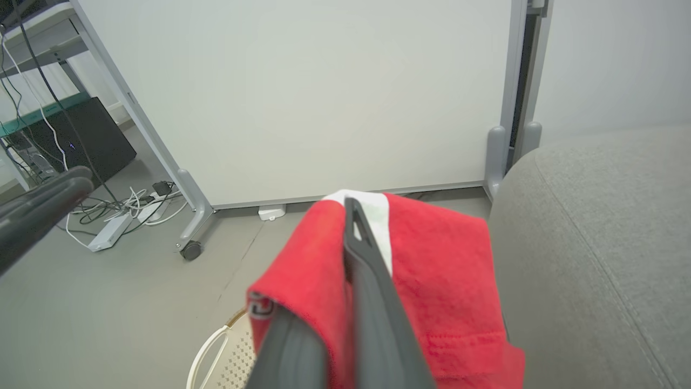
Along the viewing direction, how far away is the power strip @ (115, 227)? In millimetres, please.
Roughly 1087 mm.
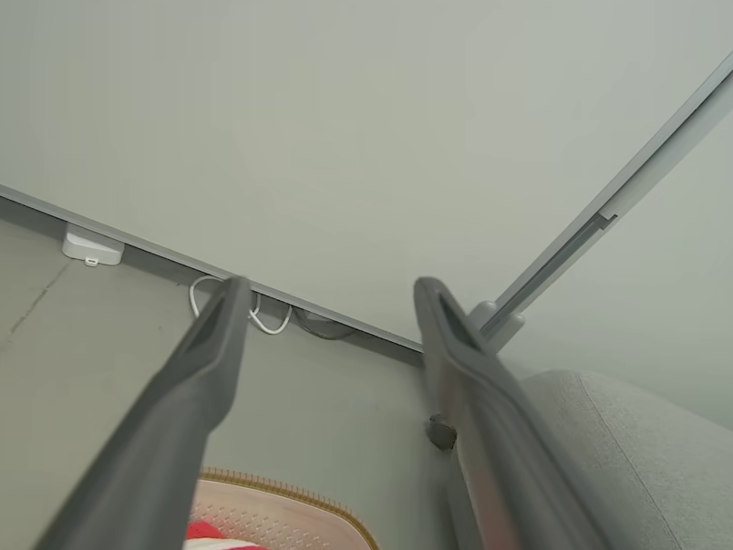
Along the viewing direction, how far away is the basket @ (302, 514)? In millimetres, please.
Roughly 470 mm.
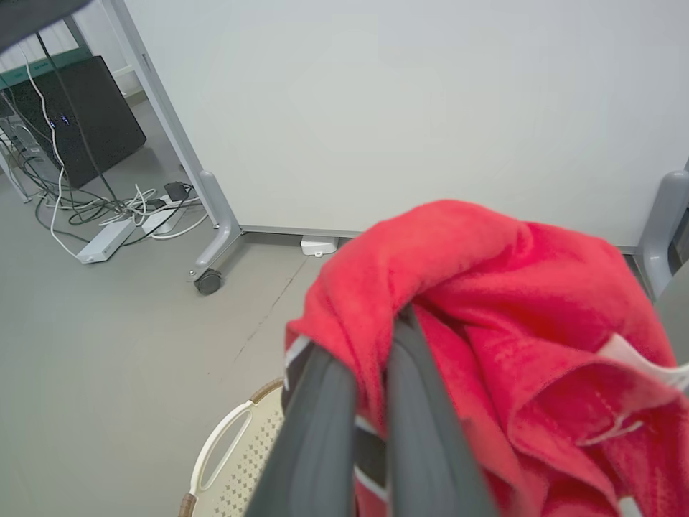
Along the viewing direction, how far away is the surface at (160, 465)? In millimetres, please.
Roughly 591 mm.
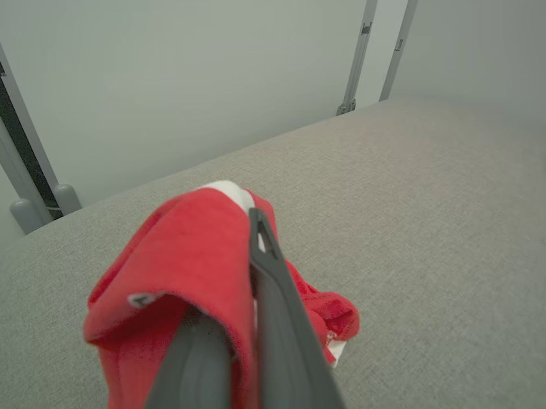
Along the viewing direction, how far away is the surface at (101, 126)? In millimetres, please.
Roughly 547 mm.
